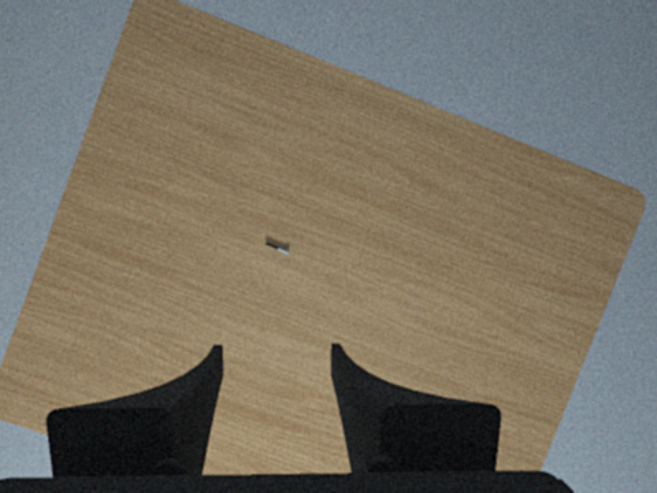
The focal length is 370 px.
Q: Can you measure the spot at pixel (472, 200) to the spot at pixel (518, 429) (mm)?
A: 199 millimeters
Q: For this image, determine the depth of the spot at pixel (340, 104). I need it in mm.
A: 304 millimeters
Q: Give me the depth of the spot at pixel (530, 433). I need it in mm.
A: 344 millimeters
